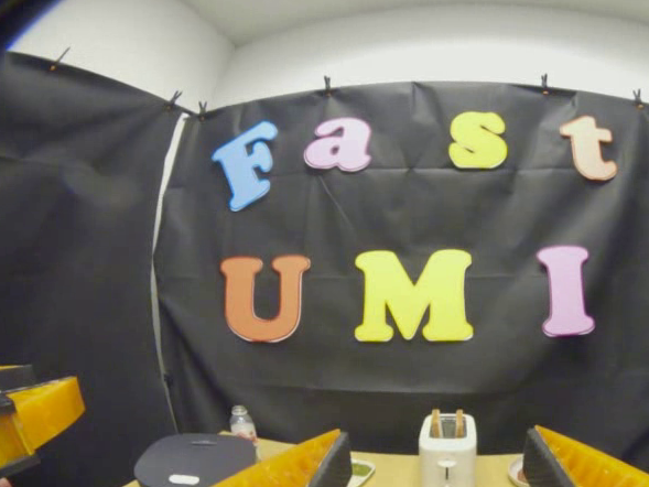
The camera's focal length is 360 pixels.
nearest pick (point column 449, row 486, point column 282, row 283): point column 449, row 486
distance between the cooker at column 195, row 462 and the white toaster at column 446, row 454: 50.5 cm
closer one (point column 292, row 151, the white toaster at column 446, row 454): the white toaster at column 446, row 454
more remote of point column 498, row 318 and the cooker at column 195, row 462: point column 498, row 318
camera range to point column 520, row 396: 84.4 cm
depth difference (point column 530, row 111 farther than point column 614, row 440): 43.8 cm
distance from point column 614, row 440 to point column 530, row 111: 140.0 cm
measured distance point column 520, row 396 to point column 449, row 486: 45.9 cm
